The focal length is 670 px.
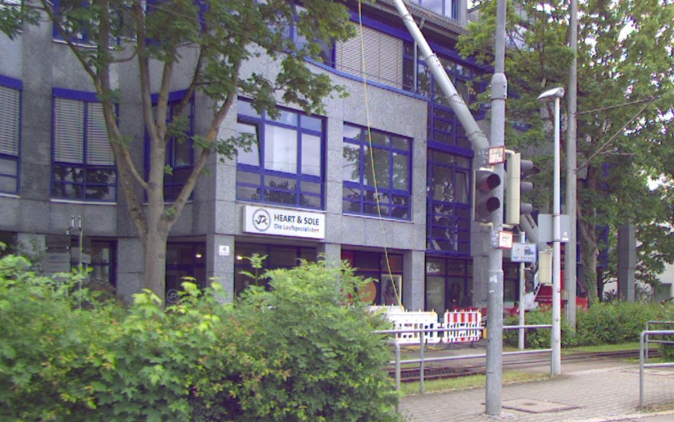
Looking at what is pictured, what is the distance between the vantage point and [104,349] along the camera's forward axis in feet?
17.9

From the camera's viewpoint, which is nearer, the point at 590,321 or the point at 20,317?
the point at 20,317

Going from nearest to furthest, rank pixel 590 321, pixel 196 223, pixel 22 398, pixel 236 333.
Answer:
pixel 22 398
pixel 236 333
pixel 196 223
pixel 590 321

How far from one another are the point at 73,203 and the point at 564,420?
15.8 metres

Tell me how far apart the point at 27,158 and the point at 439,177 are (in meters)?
15.3

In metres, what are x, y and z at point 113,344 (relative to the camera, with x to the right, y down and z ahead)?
(-1.77, 1.02, 5.36)

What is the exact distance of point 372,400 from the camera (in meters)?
6.50

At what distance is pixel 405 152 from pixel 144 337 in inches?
726

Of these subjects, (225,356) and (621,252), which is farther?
(621,252)

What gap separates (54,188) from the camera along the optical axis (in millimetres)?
19311

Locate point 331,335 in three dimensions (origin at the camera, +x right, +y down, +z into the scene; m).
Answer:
(-0.05, 1.24, 6.87)

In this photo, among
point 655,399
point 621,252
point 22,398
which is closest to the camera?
point 22,398

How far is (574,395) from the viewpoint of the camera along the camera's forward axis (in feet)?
31.5

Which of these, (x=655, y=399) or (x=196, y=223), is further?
(x=196, y=223)

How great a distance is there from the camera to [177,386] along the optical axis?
5534 millimetres

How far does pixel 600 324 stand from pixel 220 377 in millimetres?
17509

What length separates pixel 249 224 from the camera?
18660 millimetres

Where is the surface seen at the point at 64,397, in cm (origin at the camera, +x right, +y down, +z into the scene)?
(-206, 136, 511)

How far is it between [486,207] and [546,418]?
8.31 feet

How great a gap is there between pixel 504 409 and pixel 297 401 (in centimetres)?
335

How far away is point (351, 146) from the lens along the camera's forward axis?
2206 centimetres

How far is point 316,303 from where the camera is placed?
7.49 m

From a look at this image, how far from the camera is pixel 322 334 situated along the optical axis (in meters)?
6.70
